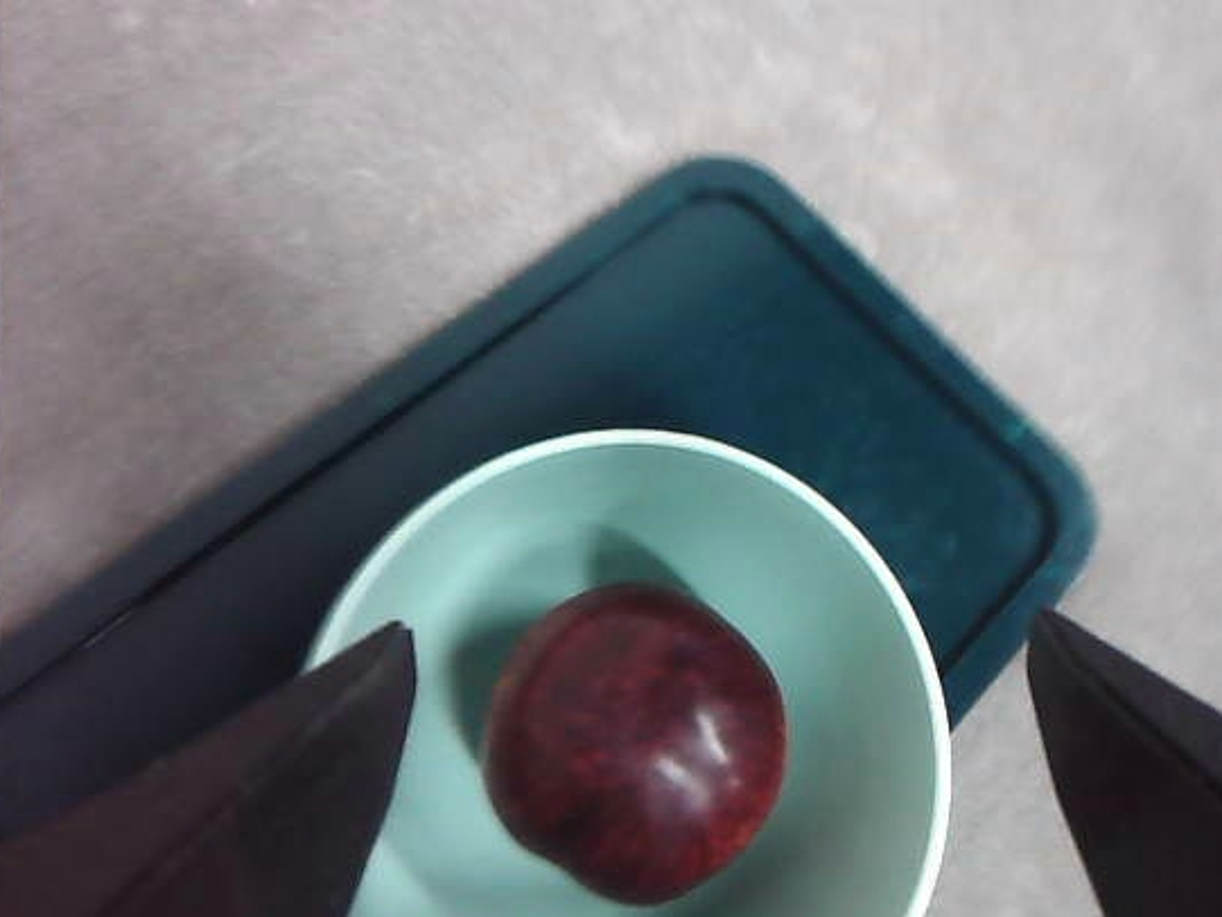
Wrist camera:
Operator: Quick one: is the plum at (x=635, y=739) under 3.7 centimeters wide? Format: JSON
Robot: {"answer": false}
